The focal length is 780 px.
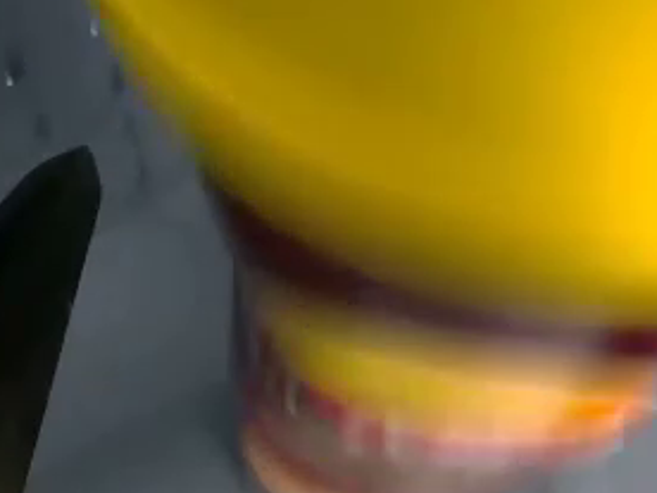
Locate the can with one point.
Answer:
[446, 427]

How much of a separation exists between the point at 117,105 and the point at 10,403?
155mm

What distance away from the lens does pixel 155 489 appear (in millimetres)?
235

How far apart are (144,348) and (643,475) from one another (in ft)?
0.52

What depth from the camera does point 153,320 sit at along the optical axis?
257mm

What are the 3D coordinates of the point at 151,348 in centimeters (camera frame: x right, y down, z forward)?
(-5.6, 3.2, 25.4)

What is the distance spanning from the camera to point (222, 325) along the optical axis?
0.841ft

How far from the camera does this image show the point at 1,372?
0.09 m

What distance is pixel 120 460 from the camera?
9.40 inches

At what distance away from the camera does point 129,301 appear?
26.0cm

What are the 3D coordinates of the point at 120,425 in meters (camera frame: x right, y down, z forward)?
(-0.063, 0.054, 0.243)

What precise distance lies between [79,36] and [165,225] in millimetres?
76

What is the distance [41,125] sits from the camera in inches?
8.88

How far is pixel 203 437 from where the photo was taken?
0.794 ft

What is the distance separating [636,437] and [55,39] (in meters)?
0.21
